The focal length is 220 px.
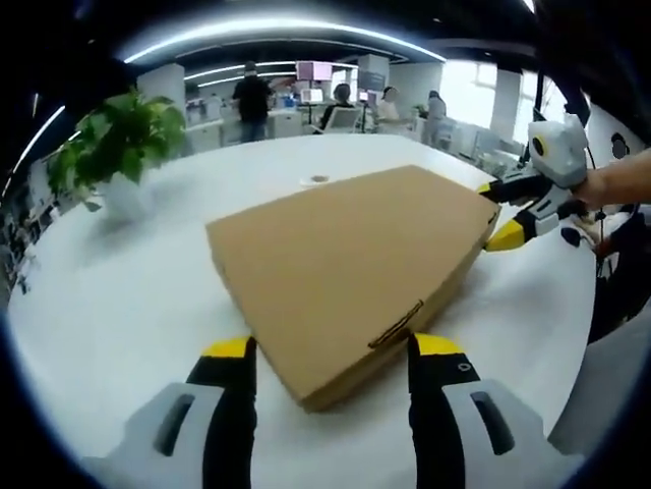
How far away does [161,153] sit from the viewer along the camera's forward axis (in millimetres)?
334

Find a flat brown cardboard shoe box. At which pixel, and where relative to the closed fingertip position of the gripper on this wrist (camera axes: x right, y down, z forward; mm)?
[352, 255], offset (14, -43, 3)

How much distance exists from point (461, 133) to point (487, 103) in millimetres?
1098

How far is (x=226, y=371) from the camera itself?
7.3 cm

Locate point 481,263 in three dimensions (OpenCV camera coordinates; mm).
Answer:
(221, 30, 265)

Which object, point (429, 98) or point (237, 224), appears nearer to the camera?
point (237, 224)

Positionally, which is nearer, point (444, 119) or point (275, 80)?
point (444, 119)

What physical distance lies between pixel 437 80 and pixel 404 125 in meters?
2.616

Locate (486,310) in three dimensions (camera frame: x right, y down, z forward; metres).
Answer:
(0.182, 0.080, 0.200)

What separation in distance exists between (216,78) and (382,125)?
4769mm

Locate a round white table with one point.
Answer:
(122, 306)

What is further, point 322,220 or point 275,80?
point 275,80

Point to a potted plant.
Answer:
(117, 144)

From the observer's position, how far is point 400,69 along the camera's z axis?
15.355ft

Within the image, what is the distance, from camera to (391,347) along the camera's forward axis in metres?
0.103

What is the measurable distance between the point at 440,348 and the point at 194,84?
6.800m

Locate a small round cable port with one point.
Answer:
(318, 178)

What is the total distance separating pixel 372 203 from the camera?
0.182 meters

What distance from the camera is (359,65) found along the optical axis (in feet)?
15.222

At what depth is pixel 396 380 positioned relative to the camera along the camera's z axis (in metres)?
0.149

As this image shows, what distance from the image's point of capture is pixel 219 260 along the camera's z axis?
123 mm
